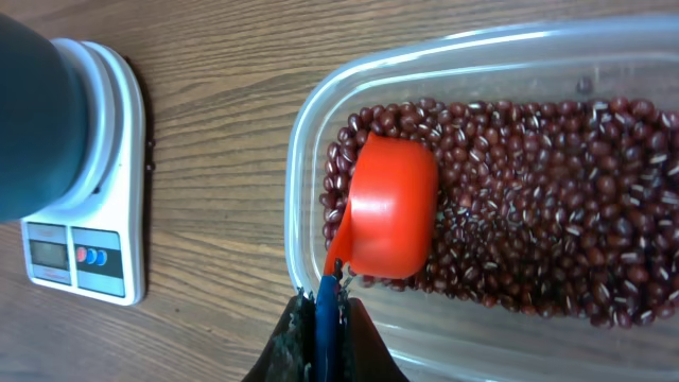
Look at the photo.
Operator: How much left-right adjustment before the fingers are lined up with the beans at column 552, row 213? Answer in a sentence.
Robot: Taken left-right from the claw, the beans at column 552, row 213 are located 3.5 inches to the right.
Operator: How far is the beans at column 552, row 213 from the tool's pointing line, up or down, in the wrist camera image? Answer in a sentence.
Robot: The gripper's vertical error to the beans at column 552, row 213, expressed in its own frame, is 0.1 inches up.
Operator: Could you tell me how far to the left or right the orange scoop at column 392, row 207 is from the fingers? Answer in a sentence.
Robot: In the left-right direction, the orange scoop at column 392, row 207 is displaced from the claw by 0.9 inches to the right.
Operator: Robot, how far forward along the gripper's axis is the beans at column 552, row 213 from your fingertips? Answer in a sentence.
Robot: The along-axis distance from the fingertips to the beans at column 552, row 213 works out to 2.2 inches.
Operator: What's the depth of the scale at column 107, row 159 in this frame? Answer in a sentence.
Robot: The depth of the scale at column 107, row 159 is 10.4 inches.
Operator: Along the approach axis, how far is the orange scoop at column 392, row 207 ahead of the jaws? Answer in a sentence.
Robot: In the pointing direction, the distance still to close between the jaws and the orange scoop at column 392, row 207 is 2.0 inches.
